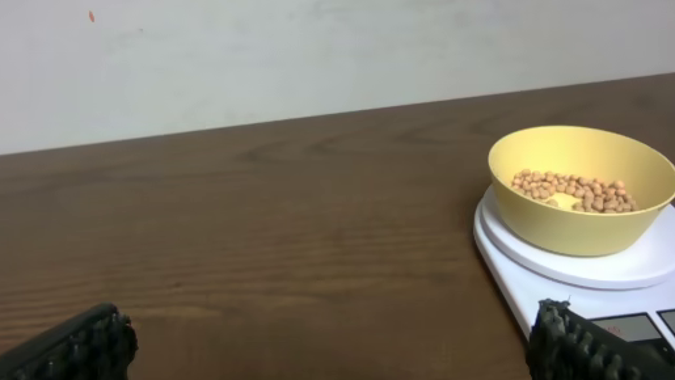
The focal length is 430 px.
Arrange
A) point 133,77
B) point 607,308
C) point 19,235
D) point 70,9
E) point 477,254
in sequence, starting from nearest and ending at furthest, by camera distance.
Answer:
point 607,308, point 477,254, point 19,235, point 70,9, point 133,77

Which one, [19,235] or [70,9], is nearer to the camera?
[19,235]

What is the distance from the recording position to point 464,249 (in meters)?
0.326

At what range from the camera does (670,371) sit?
0.068 metres

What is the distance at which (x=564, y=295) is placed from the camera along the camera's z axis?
0.866 ft

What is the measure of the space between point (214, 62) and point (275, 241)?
0.300m

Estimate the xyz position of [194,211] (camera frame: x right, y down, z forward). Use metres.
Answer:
(-0.136, 0.020, 0.404)

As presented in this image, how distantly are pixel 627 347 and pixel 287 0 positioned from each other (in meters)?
0.530

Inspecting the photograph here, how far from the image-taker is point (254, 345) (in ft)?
0.892

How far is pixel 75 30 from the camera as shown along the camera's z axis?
19.57 inches

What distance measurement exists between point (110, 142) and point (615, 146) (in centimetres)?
56.7

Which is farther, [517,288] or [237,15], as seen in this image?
[237,15]

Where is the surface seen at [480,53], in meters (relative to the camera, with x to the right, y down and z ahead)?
(0.205, -0.197, 0.606)

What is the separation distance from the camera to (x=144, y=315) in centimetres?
30.1

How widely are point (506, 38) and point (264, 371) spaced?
0.554m

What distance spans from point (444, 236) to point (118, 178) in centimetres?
36.0

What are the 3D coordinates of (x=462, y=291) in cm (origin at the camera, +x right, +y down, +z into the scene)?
(8.5, 6.9, 29.3)

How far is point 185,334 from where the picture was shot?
284 mm

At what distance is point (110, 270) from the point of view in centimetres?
34.3

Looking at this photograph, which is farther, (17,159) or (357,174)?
(17,159)

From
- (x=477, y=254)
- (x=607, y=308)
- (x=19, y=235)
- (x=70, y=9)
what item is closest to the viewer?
(x=607, y=308)

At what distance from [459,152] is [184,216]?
28.8cm

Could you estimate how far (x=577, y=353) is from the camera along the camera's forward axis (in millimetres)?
83
